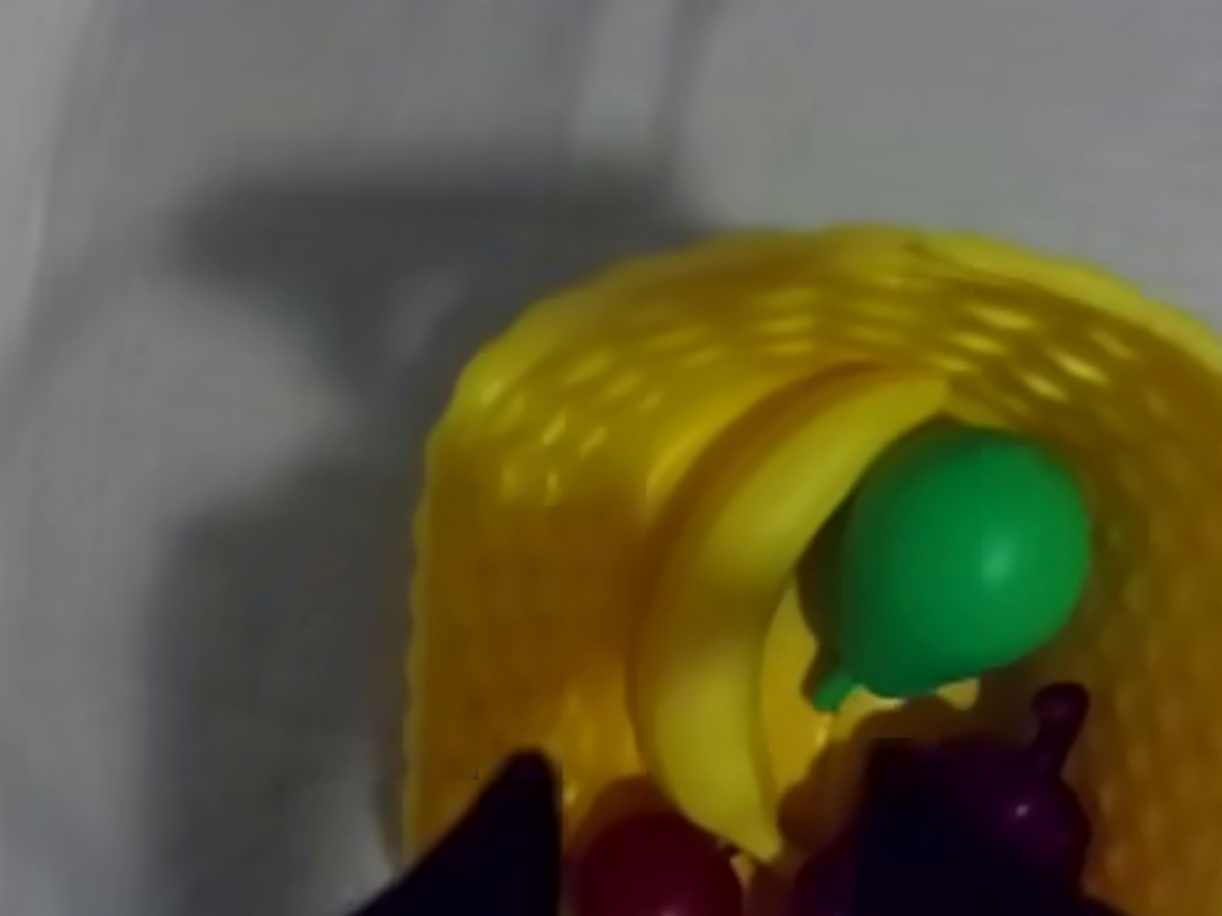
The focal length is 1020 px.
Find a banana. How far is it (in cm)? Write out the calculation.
Location: (794, 454)
Edge pixels: (679, 807), (836, 371)
Size in pixels = sqrt((836 - 679)^2 + (807 - 371)^2) = 463 px
Actual size: about 13.1 cm
Depth = focal length * actual size / size in pixels = 1020 * 13.1 / 463 = 28.9 cm
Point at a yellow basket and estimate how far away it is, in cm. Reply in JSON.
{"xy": [647, 354], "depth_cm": 22.7}
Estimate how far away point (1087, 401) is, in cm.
23.1
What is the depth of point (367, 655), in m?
0.313
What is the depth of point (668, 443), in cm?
26.9
